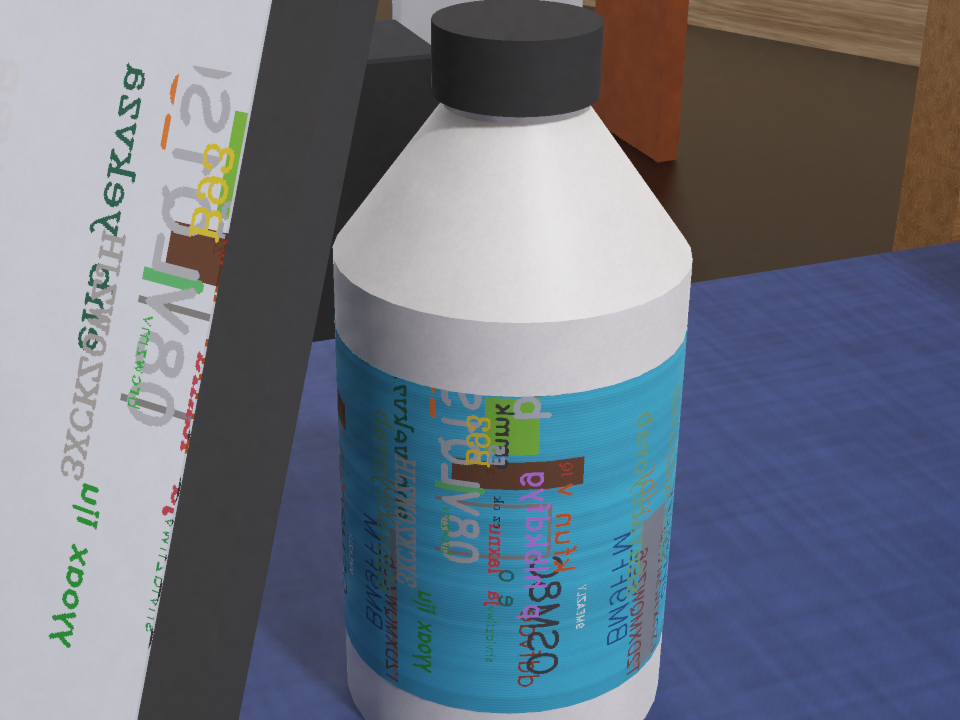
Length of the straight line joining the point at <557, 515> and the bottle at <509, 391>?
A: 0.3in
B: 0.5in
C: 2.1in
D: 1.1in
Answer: D
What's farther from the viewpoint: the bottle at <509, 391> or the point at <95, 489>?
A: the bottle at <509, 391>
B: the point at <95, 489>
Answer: A
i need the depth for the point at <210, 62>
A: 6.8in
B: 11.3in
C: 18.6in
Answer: A
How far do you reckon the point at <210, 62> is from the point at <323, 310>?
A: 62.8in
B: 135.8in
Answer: A
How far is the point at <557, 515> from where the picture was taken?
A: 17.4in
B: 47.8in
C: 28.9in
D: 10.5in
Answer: D
